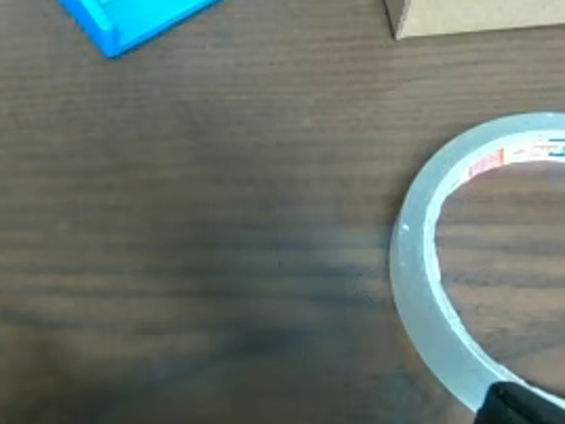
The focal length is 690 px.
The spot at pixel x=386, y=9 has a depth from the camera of 9.6 in.
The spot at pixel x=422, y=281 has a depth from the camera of 7.3 in.
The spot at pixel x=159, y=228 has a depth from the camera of 7.9 in.
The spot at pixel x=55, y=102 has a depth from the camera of 8.6 in.
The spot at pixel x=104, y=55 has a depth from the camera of 9.0 in.
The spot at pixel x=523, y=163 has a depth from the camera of 8.6 in.
